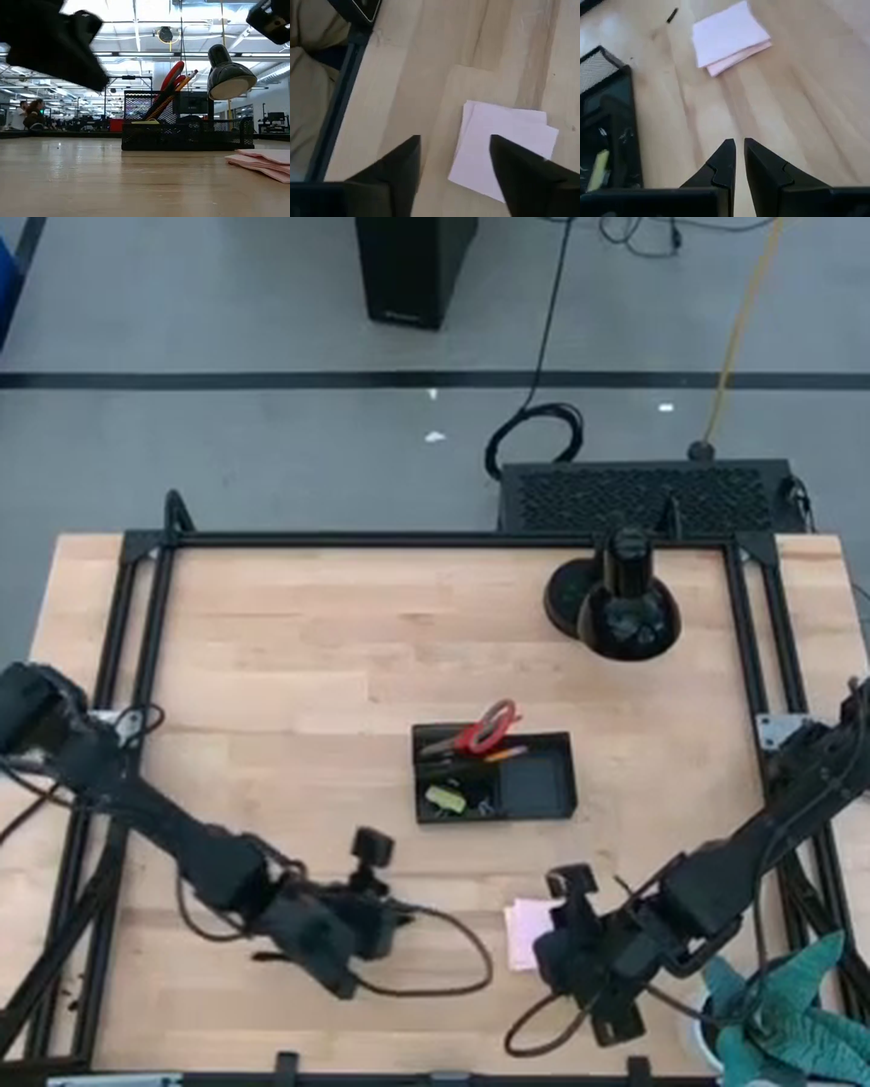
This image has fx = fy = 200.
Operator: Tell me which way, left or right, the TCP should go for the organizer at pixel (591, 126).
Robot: left
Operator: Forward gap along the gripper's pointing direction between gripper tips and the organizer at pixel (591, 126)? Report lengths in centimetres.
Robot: 9.7
